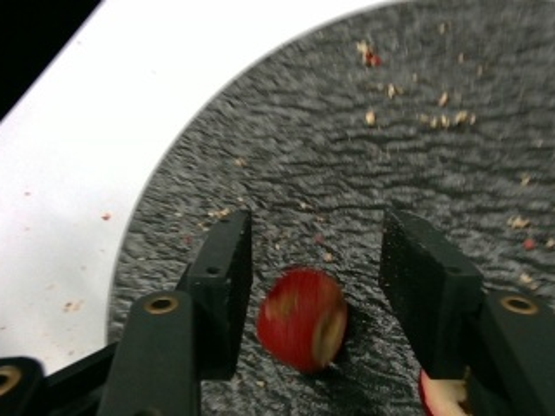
Query: How far does the camera sit from the surface at column 465, row 281? No need to be exact.
Result: 7 centimeters.
Query: Hey, which is nearer the camera, the surface at column 477, row 245 or the surface at column 278, row 134?
Result: The surface at column 477, row 245.
Query: ok so the surface at column 52, row 118 and the surface at column 101, row 146, which one is further away from the camera in this shot
Result: The surface at column 52, row 118.
Query: How far does the surface at column 465, row 281 sit from the surface at column 181, row 233? No need to be exact.
Result: 13 centimeters.
Query: distance camera the surface at column 181, row 233
No need to be exact.
Result: 17 centimeters.
Query: Estimate, in the real 3D scene, the distance from the surface at column 477, row 245 to the surface at column 101, row 146. No need to be exact.
Result: 25 centimeters.
